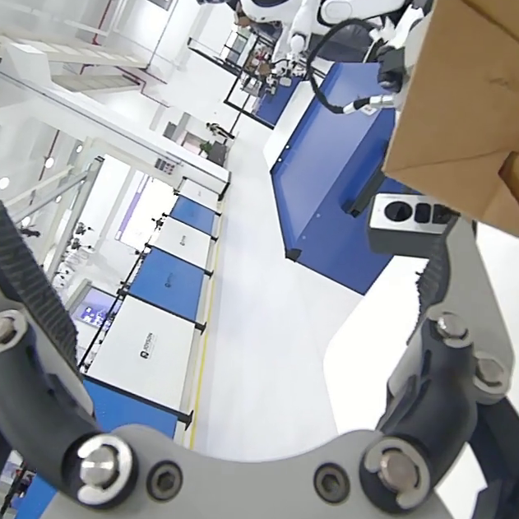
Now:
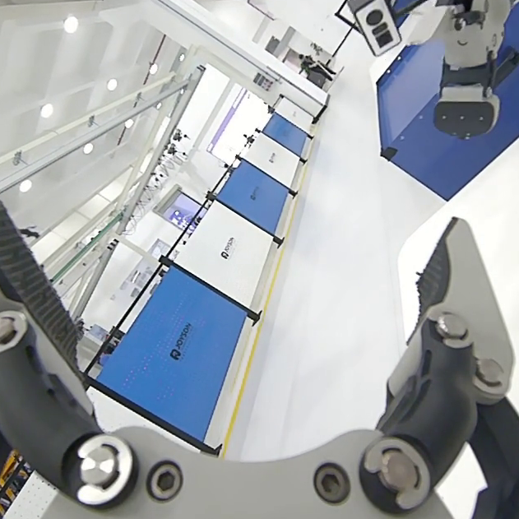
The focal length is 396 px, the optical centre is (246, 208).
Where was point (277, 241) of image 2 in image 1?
[199, 327]
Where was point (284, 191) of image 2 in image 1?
[199, 272]
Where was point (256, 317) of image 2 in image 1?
[187, 419]
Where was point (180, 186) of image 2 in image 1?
[89, 280]
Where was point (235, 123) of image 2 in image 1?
[141, 209]
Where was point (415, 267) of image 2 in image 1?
[341, 376]
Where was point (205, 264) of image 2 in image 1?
[124, 369]
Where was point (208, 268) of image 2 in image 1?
[128, 373]
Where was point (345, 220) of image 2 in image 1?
[265, 295]
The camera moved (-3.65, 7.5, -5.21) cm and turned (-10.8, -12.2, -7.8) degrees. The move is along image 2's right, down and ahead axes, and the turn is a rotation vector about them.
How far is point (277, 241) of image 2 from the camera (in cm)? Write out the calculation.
Same point in image 1: (199, 327)
Lens distortion: small
With the camera's turn undone = (199, 327) rotated by (10.8, 12.2, 7.8) degrees = (274, 247)
Parallax in y = 247 - 241 = 6 px, too small to triangulate
Depth ≈ 505.5 cm
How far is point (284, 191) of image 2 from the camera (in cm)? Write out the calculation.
Same point in image 1: (199, 272)
Lens distortion: small
With the camera's turn undone = (199, 272) rotated by (10.8, 12.2, 7.8) degrees = (281, 196)
Parallax in y = 196 - 191 = 5 px, too small to triangulate
Depth ≈ 587.7 cm
